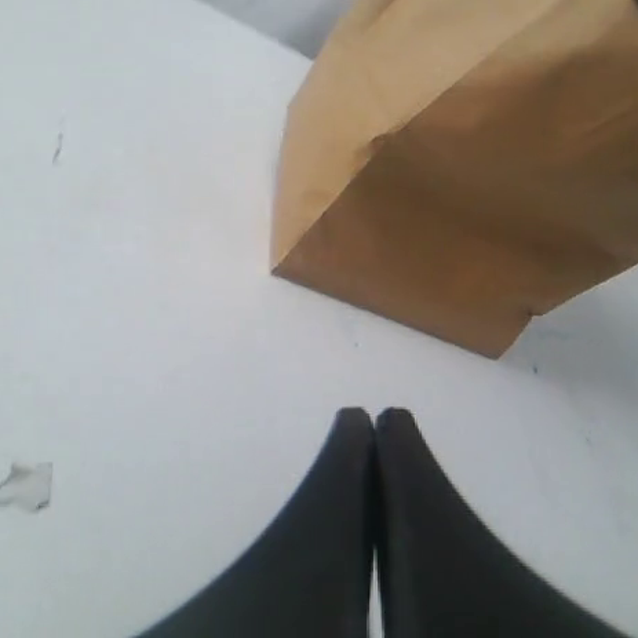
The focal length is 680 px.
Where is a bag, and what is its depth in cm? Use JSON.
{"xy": [505, 157], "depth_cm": 38.6}
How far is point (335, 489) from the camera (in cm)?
8.8
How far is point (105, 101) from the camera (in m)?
0.461
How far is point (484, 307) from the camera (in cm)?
49.1
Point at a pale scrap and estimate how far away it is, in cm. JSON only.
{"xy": [25, 485], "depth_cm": 28.1}
